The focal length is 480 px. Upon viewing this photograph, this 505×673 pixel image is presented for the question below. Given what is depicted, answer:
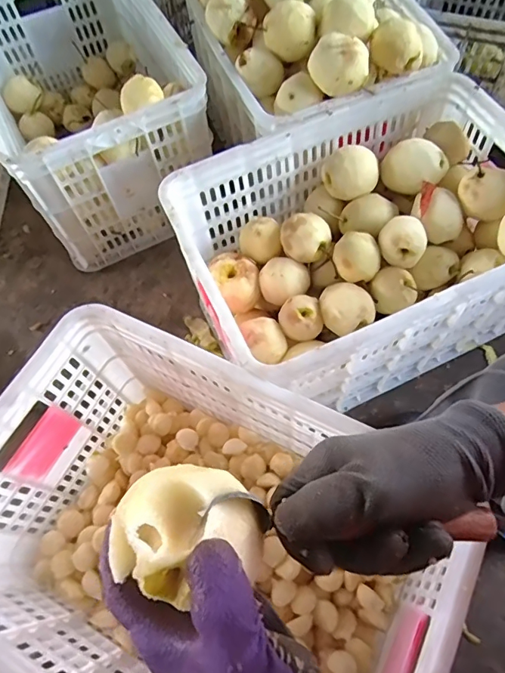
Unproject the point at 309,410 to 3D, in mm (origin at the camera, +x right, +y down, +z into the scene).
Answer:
(63, 80, 517)

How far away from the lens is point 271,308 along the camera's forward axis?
82.8 centimetres

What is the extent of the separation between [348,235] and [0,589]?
0.66m

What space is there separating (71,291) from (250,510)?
830 mm

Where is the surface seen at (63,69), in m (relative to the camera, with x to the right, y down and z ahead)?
(-0.439, -0.623, 1.111)

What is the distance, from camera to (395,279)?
2.330 ft

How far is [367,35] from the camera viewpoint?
0.72 metres

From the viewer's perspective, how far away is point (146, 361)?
0.69 m

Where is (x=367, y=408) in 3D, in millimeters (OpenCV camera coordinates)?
(200, 123, 817)

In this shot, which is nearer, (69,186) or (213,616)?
(213,616)

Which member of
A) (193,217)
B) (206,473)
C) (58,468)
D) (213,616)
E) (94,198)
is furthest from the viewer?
(94,198)

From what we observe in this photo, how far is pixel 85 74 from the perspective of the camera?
1.13m

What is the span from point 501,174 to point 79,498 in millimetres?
806

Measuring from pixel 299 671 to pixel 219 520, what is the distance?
0.08 m

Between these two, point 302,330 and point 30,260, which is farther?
point 30,260

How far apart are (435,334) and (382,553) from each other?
1.619ft

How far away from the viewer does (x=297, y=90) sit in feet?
2.40

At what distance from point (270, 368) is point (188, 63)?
0.58 metres

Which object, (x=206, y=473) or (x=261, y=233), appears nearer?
(x=206, y=473)

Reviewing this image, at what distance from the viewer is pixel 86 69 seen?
1.12 metres

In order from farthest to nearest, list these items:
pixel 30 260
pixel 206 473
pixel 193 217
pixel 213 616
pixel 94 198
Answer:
1. pixel 30 260
2. pixel 94 198
3. pixel 193 217
4. pixel 206 473
5. pixel 213 616

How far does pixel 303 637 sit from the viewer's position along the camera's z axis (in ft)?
1.95

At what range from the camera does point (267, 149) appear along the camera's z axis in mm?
717
